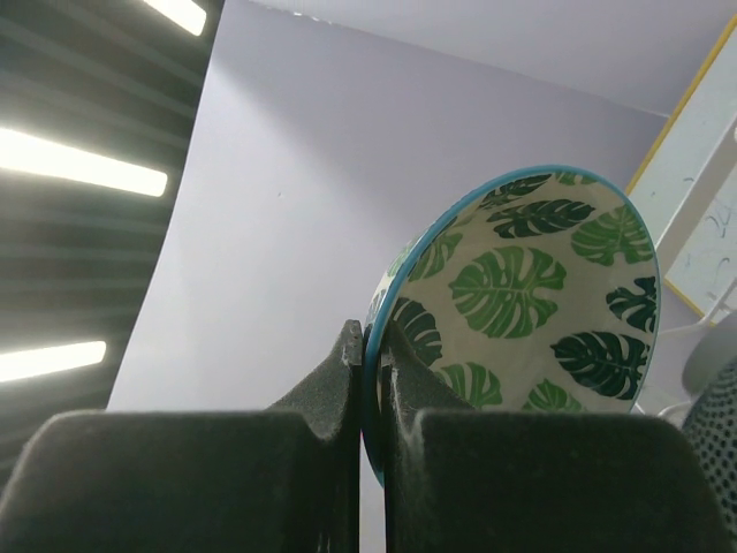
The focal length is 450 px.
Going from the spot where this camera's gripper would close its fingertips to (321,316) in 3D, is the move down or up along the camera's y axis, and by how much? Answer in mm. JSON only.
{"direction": "down", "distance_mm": 39}

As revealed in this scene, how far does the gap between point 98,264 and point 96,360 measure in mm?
469

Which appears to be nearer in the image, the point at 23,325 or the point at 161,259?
the point at 161,259

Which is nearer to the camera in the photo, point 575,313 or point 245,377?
point 575,313

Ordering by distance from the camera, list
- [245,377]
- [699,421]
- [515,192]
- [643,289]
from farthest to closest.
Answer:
[245,377], [643,289], [515,192], [699,421]

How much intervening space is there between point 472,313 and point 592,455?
0.145 m

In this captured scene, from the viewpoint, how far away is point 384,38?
0.674 meters

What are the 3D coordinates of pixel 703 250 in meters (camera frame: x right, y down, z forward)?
(0.351, -0.035, 0.479)

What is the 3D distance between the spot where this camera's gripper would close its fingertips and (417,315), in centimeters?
2.4

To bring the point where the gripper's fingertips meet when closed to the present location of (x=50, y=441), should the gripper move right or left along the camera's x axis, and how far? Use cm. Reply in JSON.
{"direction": "left", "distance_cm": 2.4}

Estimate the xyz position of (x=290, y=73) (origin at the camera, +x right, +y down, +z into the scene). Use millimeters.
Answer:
(-139, -341, 732)

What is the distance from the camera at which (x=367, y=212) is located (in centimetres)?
70.6

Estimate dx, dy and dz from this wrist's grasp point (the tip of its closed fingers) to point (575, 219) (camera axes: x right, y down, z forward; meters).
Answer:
(0.072, -0.038, 0.011)

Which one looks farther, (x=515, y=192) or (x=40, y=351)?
(x=40, y=351)

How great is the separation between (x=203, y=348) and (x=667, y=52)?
80.3 centimetres

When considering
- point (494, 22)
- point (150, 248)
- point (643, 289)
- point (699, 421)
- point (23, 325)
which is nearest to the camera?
point (699, 421)

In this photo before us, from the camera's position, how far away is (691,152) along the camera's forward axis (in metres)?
0.434

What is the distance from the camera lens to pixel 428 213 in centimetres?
67.4

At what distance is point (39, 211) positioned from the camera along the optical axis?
1646mm

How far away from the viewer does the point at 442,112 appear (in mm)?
655

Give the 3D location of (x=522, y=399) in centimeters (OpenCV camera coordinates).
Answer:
(6.0, 4.8, 18.6)

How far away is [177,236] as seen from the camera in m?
0.839

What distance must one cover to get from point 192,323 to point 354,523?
0.840m

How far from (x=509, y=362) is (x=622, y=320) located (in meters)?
0.046

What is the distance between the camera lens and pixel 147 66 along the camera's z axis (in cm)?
180.7

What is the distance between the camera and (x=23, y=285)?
5.569 feet

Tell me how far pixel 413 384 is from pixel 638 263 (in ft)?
0.393
